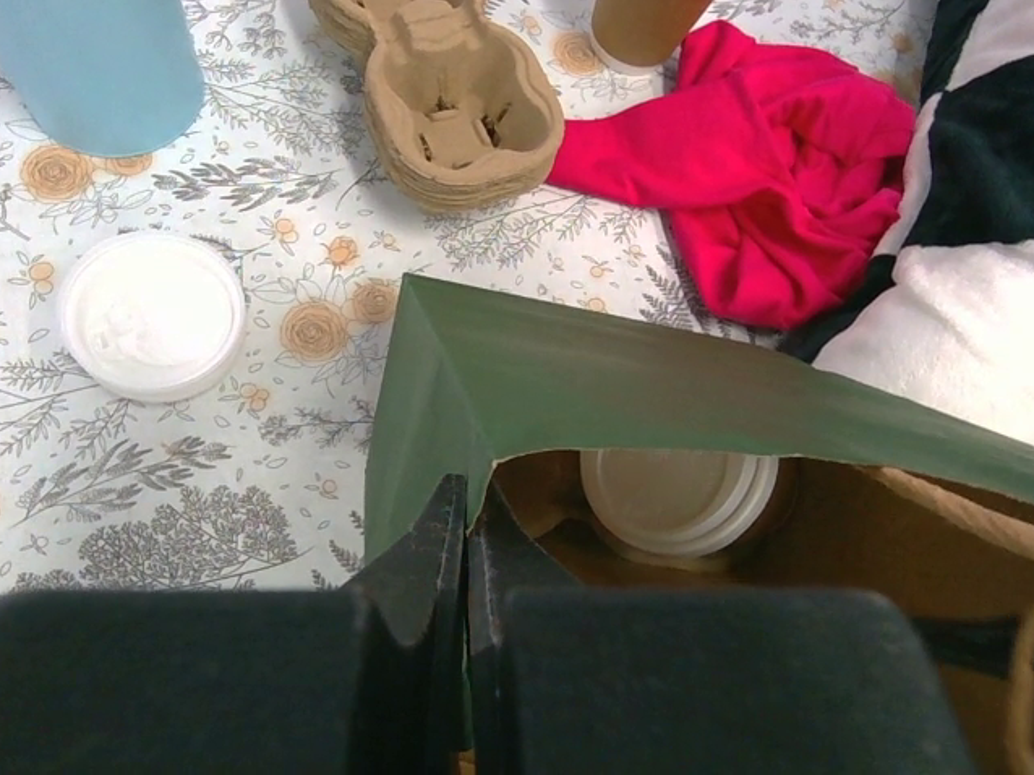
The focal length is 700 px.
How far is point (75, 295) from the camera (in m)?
0.364
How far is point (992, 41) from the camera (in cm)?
46.7
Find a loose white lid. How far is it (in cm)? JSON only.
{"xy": [153, 313], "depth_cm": 37.3}
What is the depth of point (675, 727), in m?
0.030
